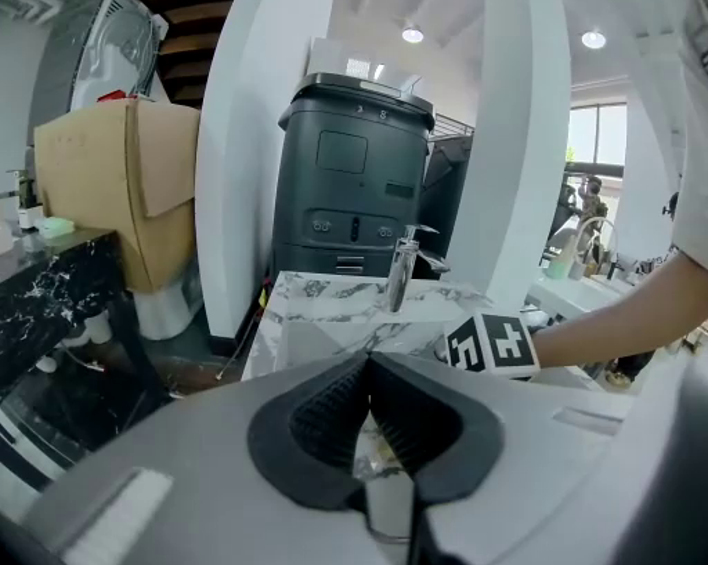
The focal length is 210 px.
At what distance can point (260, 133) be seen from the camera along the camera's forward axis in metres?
0.694

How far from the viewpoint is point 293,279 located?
0.399 m

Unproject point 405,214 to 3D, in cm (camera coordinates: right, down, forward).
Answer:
(19.1, -25.0, 72.8)

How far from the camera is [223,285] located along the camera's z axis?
649 mm

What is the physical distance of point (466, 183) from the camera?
60.2 cm

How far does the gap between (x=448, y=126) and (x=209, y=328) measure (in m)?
5.924

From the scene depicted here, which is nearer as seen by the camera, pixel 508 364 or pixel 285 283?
pixel 508 364

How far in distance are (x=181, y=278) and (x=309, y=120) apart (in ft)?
2.864

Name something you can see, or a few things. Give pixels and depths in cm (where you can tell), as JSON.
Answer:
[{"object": "dark bin", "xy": [349, 180], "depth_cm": 62.6}, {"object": "cardboard box", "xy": [112, 180]}]

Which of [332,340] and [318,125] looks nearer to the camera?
[332,340]

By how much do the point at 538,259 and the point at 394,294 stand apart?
20.45 inches

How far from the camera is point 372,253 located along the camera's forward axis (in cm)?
75.6

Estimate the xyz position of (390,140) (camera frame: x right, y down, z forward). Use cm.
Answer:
(11.8, -47.5, 59.2)

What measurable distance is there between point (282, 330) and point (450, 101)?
233.85 inches

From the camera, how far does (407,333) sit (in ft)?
1.309

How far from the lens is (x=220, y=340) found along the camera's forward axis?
74.2 centimetres

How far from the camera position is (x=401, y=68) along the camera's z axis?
317.2 cm

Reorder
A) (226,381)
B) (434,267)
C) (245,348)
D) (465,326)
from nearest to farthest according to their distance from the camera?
1. (465,326)
2. (434,267)
3. (226,381)
4. (245,348)
